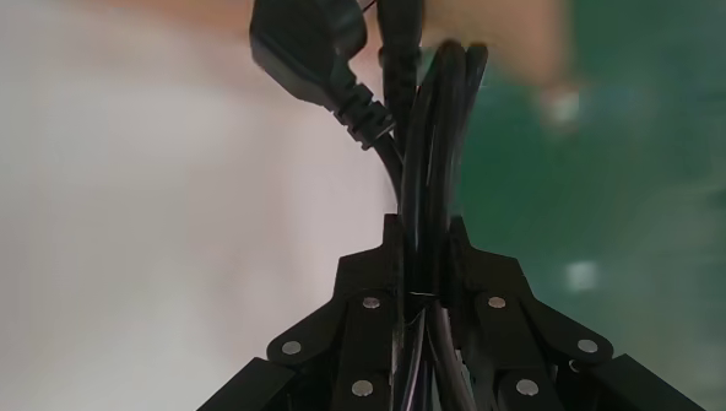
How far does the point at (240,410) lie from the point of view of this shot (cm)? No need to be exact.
Maybe 8 cm.

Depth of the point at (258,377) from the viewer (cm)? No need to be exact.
9 cm.

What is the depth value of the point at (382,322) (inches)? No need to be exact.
Close to 4 in.

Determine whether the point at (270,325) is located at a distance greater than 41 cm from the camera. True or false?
false

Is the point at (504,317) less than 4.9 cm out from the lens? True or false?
false

